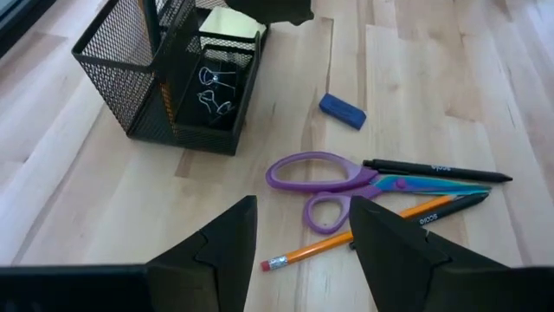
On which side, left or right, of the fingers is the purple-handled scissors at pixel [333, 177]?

Right.

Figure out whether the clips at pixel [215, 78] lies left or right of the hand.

Left.

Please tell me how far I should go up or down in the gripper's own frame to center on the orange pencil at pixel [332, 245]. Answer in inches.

3.3 in down.

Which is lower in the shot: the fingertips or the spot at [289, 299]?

The spot at [289, 299].

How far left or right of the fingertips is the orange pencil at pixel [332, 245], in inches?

1.2 in to the right.

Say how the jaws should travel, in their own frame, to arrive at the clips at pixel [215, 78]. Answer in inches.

3.0 in to the left, 1.4 in up, 7.6 in forward.

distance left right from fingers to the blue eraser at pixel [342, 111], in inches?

2.1 in to the right.

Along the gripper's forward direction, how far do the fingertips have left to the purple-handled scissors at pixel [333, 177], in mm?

Approximately 135 mm.

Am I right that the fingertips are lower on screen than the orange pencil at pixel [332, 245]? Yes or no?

No.

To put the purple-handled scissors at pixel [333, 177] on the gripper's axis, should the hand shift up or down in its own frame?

Down.

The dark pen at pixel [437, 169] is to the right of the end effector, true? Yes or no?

Yes.

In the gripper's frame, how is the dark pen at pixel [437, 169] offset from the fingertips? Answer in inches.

5.3 in to the right, 1.6 in down, 5.6 in forward.

